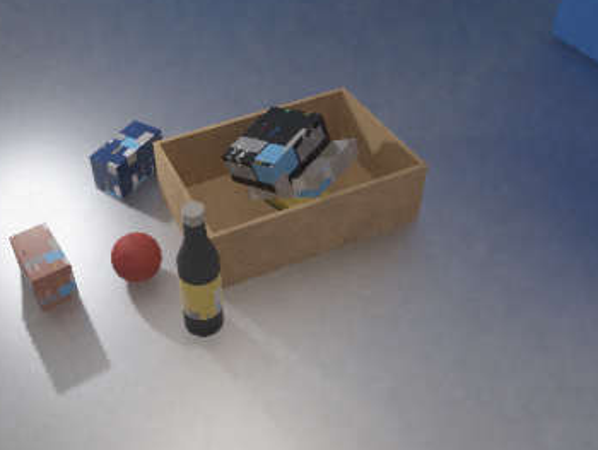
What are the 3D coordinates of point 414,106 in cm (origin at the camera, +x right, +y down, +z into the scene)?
(24.0, -24.9, 143.4)

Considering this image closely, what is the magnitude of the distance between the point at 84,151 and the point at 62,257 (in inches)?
14.56

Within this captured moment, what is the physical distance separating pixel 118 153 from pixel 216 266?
38.9cm

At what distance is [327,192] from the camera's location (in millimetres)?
1189

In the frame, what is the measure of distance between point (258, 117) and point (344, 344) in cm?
44.2

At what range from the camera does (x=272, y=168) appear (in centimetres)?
104.3

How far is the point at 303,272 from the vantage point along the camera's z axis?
109.1 cm

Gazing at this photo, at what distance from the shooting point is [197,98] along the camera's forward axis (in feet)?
4.737

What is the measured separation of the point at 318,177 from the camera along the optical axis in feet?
3.559

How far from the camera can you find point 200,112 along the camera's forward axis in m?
1.407

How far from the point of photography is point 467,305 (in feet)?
3.472

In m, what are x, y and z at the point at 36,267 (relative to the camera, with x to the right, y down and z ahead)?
(-0.397, 0.066, 0.979)

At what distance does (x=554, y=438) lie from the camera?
0.911 metres

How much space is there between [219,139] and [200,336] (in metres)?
0.375

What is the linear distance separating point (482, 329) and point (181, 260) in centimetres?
45.3

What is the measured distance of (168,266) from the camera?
109.0cm

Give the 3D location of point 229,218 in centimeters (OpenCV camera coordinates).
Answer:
(-12.1, -1.2, 117.1)

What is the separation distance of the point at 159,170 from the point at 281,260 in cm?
27.2
